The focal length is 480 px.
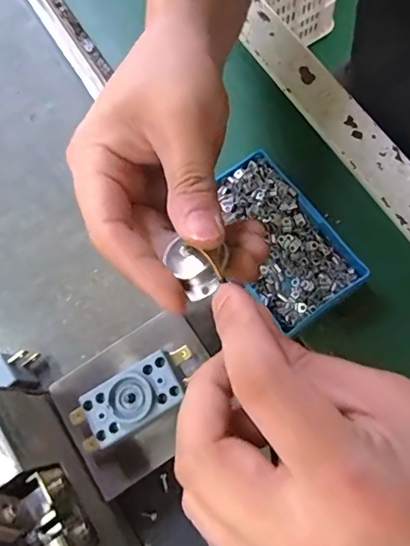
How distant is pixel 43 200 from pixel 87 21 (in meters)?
0.191

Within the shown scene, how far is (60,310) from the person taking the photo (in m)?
0.298

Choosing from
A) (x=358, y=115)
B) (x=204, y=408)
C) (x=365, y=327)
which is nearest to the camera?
(x=204, y=408)

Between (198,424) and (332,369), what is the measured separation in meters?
0.051

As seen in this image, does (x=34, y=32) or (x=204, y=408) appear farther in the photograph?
(x=34, y=32)

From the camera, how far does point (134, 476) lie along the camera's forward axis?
242 millimetres

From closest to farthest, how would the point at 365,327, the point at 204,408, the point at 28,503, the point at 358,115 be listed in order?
the point at 204,408
the point at 28,503
the point at 365,327
the point at 358,115

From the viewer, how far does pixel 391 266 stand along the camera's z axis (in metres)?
0.314

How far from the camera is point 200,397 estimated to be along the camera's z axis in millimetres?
161

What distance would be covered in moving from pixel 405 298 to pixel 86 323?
204 mm

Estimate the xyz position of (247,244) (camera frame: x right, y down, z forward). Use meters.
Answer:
(0.018, -0.012, 0.198)

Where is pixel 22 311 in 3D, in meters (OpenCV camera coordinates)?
(-0.111, 0.023, 0.302)

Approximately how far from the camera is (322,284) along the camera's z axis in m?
0.305

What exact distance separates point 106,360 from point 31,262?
9.3cm

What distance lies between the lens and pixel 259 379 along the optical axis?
0.135 m

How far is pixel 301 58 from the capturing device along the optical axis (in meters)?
0.366

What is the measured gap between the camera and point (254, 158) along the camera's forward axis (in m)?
0.322

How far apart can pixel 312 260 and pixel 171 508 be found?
0.168m

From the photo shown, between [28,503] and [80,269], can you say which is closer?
[28,503]

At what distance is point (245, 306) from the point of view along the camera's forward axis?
0.517ft

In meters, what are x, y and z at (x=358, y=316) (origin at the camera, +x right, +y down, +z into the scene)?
(0.101, 0.028, 0.306)

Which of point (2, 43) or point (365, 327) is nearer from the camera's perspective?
point (365, 327)

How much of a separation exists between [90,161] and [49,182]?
14.3cm
